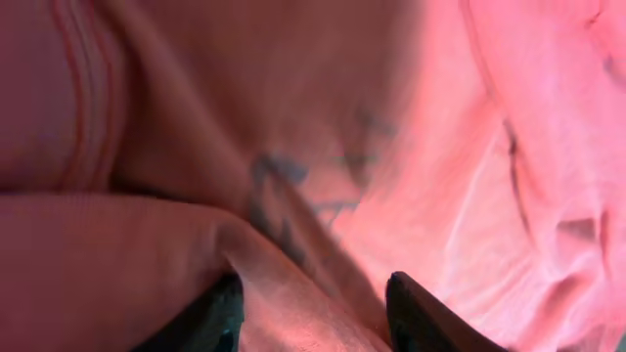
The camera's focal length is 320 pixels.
Looking at this frame, how far are the fingertips from the fabric at (311, 146)?
about 46 mm

